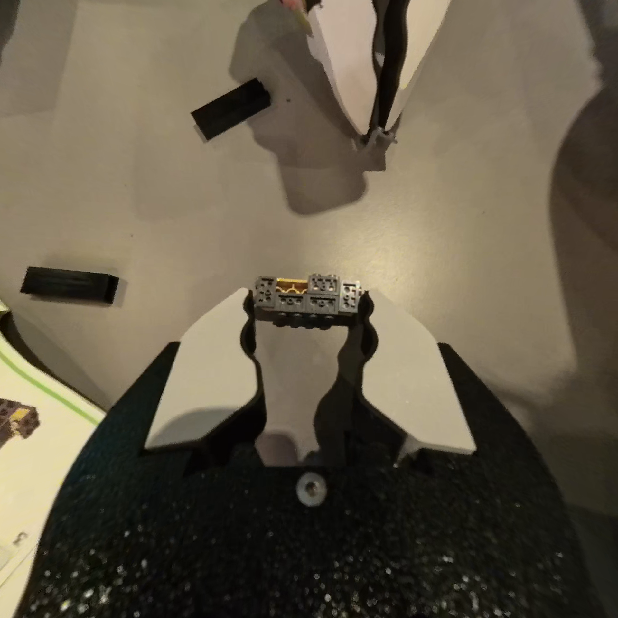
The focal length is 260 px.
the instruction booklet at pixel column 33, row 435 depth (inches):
5
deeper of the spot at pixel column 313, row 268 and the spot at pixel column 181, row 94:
spot at pixel column 181, row 94
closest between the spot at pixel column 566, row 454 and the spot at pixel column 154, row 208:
spot at pixel column 566, row 454
